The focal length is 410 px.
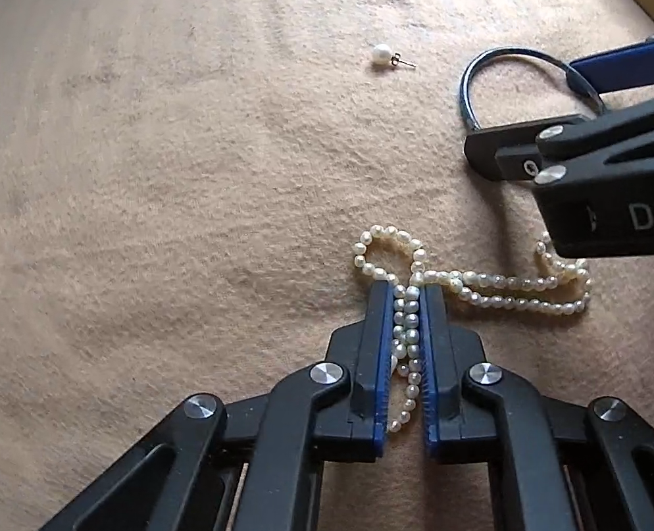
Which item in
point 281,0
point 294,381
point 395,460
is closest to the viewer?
point 294,381

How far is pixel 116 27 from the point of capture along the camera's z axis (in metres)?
0.159

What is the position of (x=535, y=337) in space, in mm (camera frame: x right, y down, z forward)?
(64, 25, 114)

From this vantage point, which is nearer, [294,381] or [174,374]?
[294,381]

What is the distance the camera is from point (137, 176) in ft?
0.445

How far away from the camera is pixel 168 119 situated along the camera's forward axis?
0.141m

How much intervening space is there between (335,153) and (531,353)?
9.2 centimetres

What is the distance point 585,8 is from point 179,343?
0.811 feet

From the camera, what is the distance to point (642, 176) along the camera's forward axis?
52 millimetres

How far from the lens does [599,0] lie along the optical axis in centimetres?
15.4

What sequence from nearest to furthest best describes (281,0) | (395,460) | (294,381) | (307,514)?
(307,514)
(294,381)
(395,460)
(281,0)

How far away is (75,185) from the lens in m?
0.136

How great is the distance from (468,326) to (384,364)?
0.041 meters

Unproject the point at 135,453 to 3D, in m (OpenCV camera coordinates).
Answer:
(-0.037, 0.036, 0.065)

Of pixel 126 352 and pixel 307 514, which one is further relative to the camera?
pixel 126 352

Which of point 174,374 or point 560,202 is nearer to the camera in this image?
point 560,202

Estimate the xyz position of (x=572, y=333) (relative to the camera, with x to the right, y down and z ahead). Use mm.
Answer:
(78, 26, 113)

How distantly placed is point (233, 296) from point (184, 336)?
2.1cm

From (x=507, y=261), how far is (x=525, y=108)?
0.065 metres

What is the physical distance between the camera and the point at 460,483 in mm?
104

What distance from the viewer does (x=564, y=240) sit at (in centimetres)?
7.6

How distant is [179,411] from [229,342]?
0.145ft

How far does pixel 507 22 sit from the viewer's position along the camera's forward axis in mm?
150
